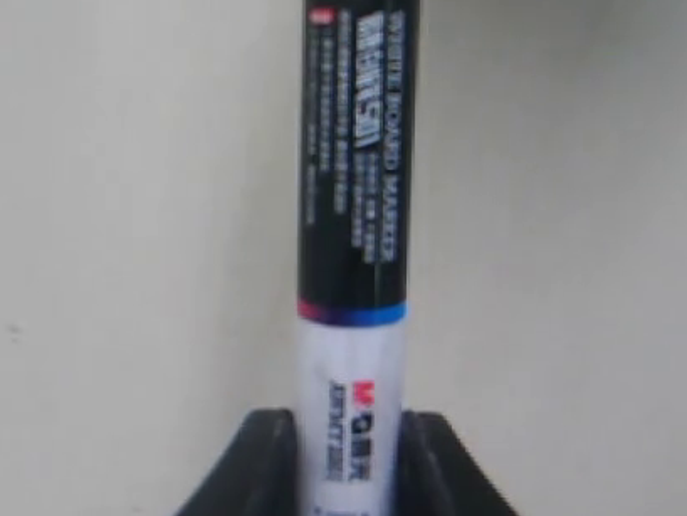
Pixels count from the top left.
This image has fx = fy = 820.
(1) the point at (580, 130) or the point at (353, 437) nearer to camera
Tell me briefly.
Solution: It's the point at (353, 437).
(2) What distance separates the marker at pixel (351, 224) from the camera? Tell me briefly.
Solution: Somewhere near 0.09 m.
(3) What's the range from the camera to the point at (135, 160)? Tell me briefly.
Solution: Somewhere near 0.16 m.
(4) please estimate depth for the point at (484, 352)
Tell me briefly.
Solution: Around 0.17 m.
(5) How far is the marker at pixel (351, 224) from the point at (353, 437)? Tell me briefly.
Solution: Looks like 0.03 m.
